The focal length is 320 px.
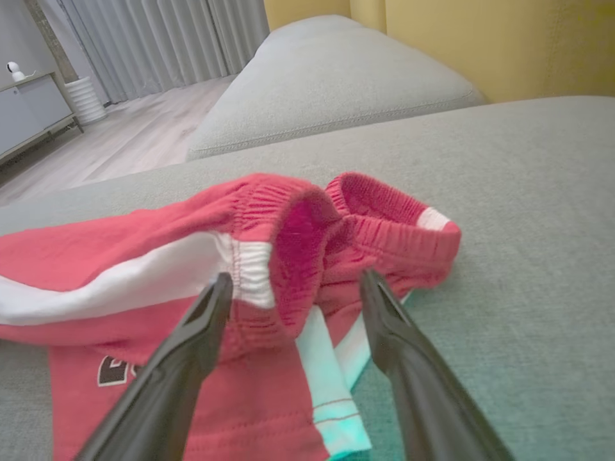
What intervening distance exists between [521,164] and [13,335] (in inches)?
13.23

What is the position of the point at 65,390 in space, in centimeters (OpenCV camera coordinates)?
(-11.4, 7.5, 13.5)

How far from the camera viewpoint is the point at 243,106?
24.87 inches

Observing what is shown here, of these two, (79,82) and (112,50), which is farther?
(112,50)

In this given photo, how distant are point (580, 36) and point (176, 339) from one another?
23.48 inches

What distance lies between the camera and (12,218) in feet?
1.158

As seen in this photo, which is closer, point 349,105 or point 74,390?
point 74,390

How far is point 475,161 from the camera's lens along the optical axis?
0.256 meters

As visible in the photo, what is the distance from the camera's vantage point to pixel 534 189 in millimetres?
214

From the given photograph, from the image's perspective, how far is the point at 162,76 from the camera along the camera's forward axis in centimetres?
342.3

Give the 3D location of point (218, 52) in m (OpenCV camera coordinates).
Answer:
(-0.919, -1.821, 3.316)

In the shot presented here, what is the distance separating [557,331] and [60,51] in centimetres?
372.4

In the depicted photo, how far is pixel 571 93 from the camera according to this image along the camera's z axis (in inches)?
18.31

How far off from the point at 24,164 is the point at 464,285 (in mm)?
3039

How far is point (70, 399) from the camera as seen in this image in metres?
0.131

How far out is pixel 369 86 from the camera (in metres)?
0.583

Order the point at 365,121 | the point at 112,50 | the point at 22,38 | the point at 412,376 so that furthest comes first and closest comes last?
the point at 112,50
the point at 22,38
the point at 365,121
the point at 412,376

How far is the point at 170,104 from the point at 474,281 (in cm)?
318.8

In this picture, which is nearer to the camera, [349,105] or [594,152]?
[594,152]

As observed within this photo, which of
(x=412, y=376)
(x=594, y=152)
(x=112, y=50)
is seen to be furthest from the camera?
(x=112, y=50)

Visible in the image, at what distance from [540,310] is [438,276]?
46 mm

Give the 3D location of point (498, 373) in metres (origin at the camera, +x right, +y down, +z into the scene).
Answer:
(0.078, 0.058, 0.126)

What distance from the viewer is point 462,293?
0.516ft
